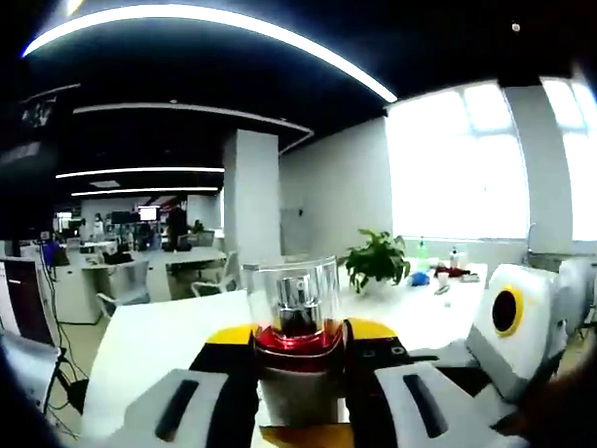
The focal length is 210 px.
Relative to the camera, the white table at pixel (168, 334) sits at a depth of 0.62 metres.
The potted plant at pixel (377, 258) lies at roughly 0.97 metres from the camera.
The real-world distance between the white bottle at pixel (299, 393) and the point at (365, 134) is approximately 3.14 metres.
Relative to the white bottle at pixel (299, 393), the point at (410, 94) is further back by 1.99 metres.
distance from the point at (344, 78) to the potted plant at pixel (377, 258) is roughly 2.39 metres
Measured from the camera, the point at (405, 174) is 2.35 metres away.
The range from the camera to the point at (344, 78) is 2.16 metres.
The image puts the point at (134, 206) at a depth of 4.11 metres.
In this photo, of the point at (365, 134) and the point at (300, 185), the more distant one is the point at (300, 185).
